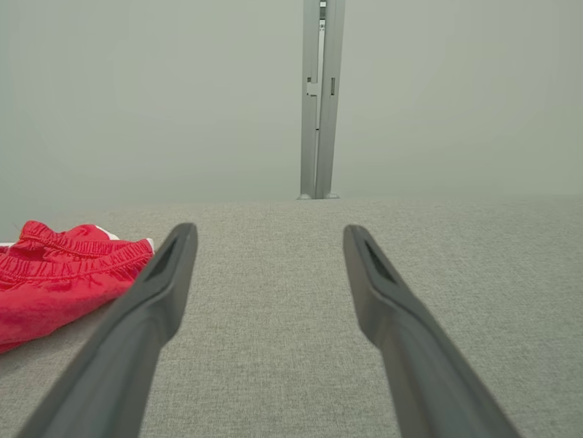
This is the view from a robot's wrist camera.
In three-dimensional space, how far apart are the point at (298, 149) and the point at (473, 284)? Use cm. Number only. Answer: 54.1
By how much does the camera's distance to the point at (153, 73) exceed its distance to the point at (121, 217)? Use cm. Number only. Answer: 23.6
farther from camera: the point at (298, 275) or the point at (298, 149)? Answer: point at (298, 149)
